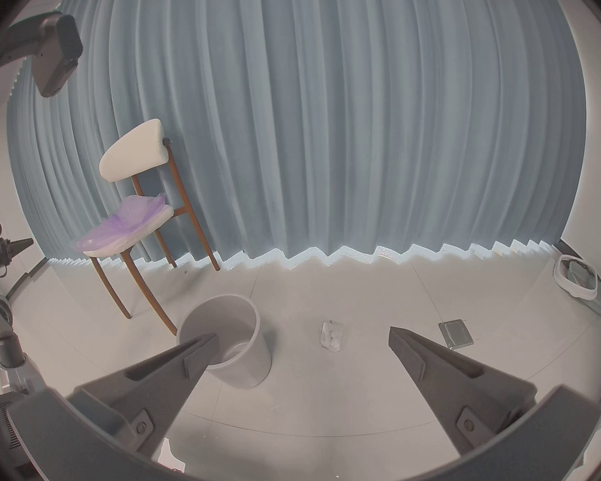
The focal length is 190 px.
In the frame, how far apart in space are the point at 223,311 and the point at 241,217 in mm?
472

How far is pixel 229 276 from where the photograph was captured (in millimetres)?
956

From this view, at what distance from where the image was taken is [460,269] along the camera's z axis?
78.4 cm

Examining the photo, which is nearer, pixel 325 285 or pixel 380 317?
pixel 380 317

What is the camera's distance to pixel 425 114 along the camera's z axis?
1.834 ft

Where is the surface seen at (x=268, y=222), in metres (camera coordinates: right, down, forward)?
(-0.170, -0.096, 0.972)

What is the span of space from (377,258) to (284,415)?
82.6 cm

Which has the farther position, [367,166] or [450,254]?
[450,254]

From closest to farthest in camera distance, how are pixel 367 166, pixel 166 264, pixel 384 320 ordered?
pixel 384 320, pixel 367 166, pixel 166 264

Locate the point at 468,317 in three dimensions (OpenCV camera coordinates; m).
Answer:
(0.678, 0.307, 0.546)

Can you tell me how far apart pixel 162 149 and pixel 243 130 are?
331 mm

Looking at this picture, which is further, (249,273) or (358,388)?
(249,273)

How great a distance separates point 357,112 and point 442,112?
1.250 ft

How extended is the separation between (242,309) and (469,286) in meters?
0.990

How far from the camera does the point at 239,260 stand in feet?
3.537

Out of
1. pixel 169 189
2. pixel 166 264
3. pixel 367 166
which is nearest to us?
pixel 367 166

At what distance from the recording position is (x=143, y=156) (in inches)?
20.83

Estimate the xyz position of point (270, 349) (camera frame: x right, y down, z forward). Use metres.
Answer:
(-0.107, 0.378, 0.584)

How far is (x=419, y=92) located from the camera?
527 mm

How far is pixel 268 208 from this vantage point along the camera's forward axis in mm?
927

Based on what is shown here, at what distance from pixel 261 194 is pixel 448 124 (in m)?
0.921

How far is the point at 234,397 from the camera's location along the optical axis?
44.1cm

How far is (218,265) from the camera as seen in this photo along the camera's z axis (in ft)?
3.439
